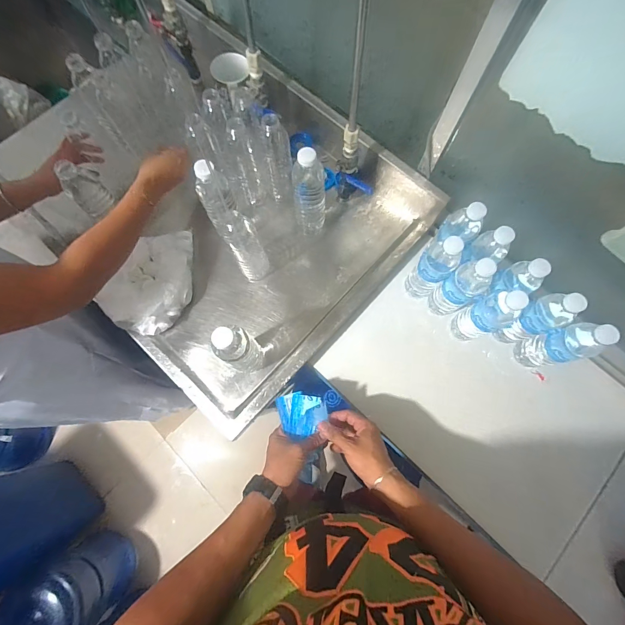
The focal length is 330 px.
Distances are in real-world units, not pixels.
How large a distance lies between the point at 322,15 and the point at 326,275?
52.8 cm

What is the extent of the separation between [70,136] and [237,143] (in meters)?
0.314

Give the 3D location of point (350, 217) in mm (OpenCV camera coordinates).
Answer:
(87, -216, 758)

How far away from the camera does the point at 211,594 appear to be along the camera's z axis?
0.391m

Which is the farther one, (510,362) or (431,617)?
(510,362)

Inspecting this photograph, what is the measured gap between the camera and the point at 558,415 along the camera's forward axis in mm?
698

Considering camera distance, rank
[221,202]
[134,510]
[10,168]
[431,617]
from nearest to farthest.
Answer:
1. [431,617]
2. [221,202]
3. [10,168]
4. [134,510]

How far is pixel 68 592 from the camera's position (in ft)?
3.246

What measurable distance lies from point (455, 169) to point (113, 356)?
33.33 inches

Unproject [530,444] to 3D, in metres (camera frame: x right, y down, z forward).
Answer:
(0.457, 0.276, 0.695)

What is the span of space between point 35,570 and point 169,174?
1.299 m

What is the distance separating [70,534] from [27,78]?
5.550 ft

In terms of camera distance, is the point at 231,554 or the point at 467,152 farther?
the point at 467,152

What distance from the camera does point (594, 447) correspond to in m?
0.683

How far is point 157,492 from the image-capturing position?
4.730 ft

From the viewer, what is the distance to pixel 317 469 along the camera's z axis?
135.9 cm

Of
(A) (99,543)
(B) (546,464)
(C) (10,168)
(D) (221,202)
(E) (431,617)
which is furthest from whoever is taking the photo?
(A) (99,543)

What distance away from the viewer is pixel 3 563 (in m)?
0.965

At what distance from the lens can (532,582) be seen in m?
0.369

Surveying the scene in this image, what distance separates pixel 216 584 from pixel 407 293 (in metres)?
0.607

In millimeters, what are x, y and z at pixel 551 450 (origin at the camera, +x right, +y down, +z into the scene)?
(497, 286, 688)

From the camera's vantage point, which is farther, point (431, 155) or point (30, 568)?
point (30, 568)

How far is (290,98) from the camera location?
76.3 centimetres
